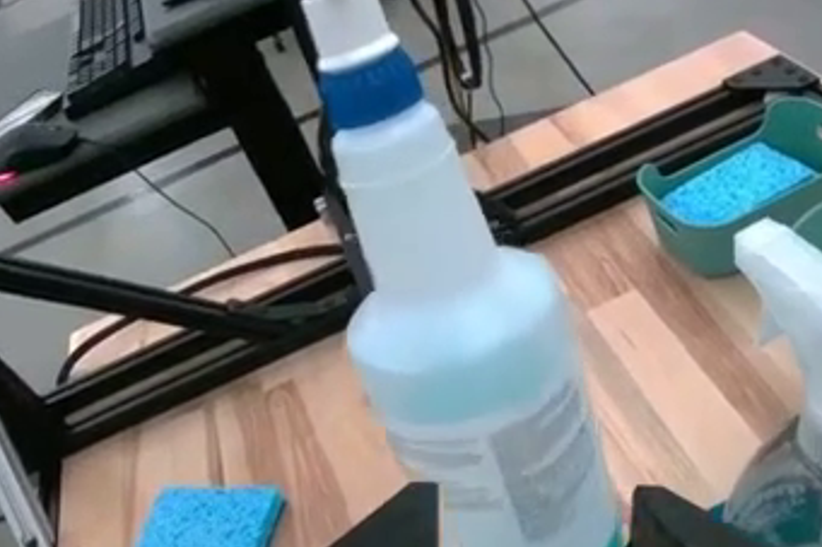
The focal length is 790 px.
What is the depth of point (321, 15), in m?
0.228
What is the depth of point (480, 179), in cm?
76.7
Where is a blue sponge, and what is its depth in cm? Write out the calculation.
Position in the image: (748, 186)
Endpoints: (681, 218), (787, 156)
Apparent span = sqrt((787 - 681)**2 + (218 - 156)**2) = 123 px
Real span ~ 10.1 cm
Distance from the camera = focal length * real span / apparent span = 790 * 10.1 / 123 = 64.9 cm
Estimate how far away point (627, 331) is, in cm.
58.7
